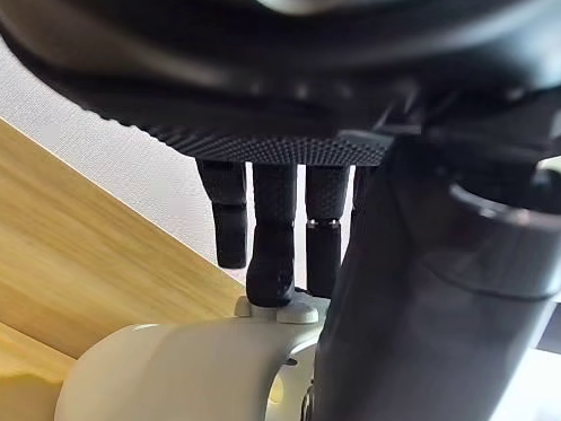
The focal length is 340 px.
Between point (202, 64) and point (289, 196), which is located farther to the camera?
point (289, 196)

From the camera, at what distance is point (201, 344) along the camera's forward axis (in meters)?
0.097

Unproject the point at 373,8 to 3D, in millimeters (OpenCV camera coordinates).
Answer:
(11, -23, 42)

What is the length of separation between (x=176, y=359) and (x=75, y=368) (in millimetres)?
64

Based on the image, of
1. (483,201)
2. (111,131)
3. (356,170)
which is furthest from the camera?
(111,131)

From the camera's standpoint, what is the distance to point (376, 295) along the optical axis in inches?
1.93

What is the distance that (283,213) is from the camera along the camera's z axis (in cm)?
10.9

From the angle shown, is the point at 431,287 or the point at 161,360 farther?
the point at 161,360

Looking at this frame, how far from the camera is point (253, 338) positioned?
92 millimetres

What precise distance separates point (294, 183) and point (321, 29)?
0.206 ft

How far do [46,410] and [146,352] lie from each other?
0.058 metres

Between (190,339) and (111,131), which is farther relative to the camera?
(111,131)

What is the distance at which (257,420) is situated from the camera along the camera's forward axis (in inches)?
3.08

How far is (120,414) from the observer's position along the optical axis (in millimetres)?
96

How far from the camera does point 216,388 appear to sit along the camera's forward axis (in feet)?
0.279

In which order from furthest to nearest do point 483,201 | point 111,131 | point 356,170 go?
point 111,131
point 356,170
point 483,201

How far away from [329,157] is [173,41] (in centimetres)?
3.3

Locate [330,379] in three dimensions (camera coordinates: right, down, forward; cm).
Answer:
(0.9, 3.2, 6.0)

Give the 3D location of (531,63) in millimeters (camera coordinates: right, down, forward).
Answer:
(31, -18, 41)

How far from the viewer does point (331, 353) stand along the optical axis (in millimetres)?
59

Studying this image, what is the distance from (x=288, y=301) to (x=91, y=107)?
0.235 feet

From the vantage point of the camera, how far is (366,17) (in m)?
0.043

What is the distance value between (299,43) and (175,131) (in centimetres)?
3.0
